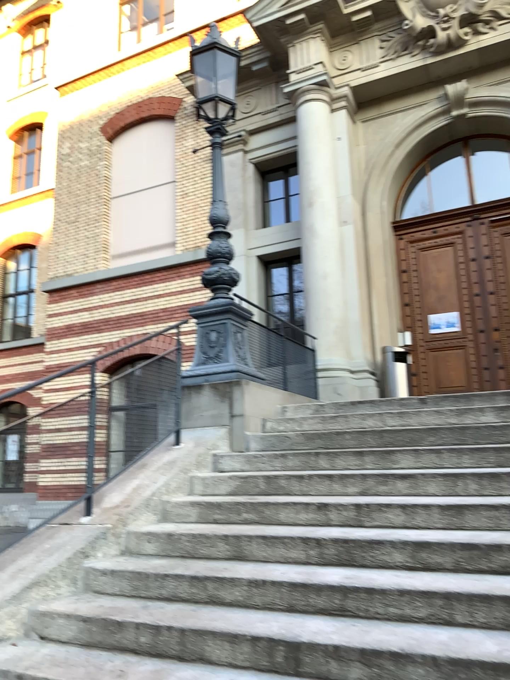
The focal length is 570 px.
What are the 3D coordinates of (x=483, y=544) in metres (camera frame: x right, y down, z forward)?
(1.04, 0.96, 2.57)

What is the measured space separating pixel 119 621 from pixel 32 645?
40cm

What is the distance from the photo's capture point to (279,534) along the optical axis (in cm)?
306

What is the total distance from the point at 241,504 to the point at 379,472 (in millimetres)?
878

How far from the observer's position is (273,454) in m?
4.14

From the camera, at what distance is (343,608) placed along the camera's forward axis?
2393 millimetres

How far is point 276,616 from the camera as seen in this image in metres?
2.44

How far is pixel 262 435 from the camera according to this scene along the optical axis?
4.55 meters

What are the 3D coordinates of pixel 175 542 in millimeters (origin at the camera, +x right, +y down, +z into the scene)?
(-448, 1192, 3225)

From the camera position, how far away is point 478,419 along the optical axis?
4.02 meters

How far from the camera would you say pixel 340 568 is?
8.96 feet

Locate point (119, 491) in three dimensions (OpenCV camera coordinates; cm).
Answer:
(-88, 104, 372)

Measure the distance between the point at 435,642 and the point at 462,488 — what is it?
4.03 ft

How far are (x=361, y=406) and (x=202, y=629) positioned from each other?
290 centimetres

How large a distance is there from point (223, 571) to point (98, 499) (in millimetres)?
1156

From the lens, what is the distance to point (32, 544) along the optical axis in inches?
124

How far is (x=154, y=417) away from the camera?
4.12m
